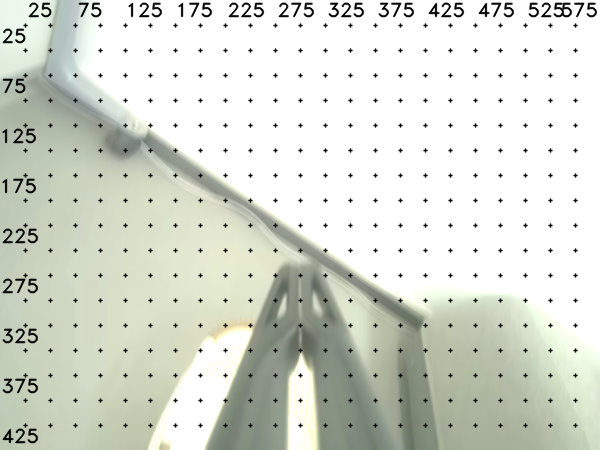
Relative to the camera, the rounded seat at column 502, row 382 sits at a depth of 541 mm.
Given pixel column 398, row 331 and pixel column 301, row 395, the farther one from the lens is pixel column 398, row 331.
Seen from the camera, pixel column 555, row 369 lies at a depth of 515 mm.
